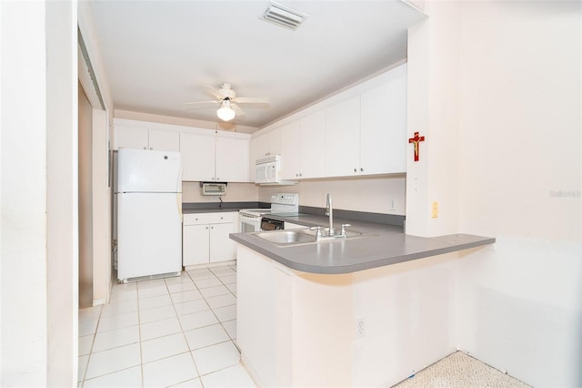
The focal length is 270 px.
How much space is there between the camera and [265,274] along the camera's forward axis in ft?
5.17

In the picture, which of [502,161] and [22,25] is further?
[502,161]

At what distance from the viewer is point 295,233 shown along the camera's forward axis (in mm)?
2312

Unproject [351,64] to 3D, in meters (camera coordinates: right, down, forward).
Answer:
(0.57, -1.22, 2.54)

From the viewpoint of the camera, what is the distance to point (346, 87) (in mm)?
3111

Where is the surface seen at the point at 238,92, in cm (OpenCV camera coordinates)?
(-62, -121, 323)

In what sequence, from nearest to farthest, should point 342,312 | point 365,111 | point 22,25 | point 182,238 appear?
point 22,25 → point 342,312 → point 365,111 → point 182,238

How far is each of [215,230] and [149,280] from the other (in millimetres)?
1081

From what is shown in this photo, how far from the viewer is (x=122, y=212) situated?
3.39m

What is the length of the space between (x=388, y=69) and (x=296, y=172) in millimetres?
1514

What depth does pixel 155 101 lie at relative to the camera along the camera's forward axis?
3605mm

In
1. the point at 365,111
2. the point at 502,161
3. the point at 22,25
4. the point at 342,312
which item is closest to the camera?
the point at 22,25

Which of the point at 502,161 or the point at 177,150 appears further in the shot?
the point at 177,150

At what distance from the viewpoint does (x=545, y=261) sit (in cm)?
162

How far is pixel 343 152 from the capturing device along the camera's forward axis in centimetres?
269

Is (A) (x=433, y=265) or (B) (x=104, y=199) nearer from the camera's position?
(A) (x=433, y=265)

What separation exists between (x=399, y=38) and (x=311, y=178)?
1692mm

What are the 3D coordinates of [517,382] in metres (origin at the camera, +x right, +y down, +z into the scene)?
(1.41, 1.17, 1.69)

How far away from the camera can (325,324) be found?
4.54ft

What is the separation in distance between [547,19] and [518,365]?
2.11 m

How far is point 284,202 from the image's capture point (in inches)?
165

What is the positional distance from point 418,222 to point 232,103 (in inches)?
92.5

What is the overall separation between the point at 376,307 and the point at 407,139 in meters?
1.18
